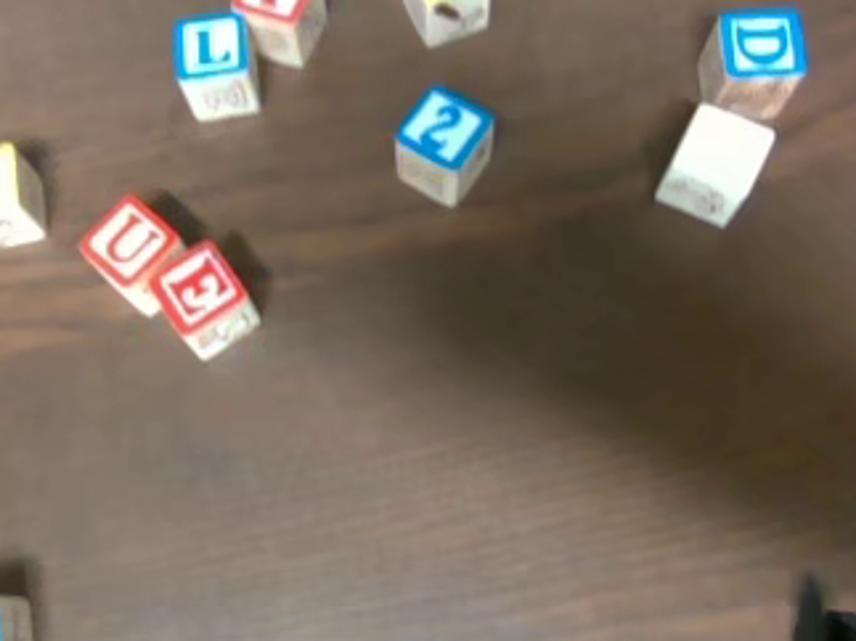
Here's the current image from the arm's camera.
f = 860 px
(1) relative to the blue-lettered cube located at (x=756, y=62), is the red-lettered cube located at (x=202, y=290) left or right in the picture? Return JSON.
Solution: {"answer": "left"}
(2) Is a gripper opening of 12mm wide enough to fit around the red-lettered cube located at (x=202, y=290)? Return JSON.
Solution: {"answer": false}
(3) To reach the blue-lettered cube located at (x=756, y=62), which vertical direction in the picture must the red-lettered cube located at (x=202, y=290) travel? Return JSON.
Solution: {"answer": "up"}
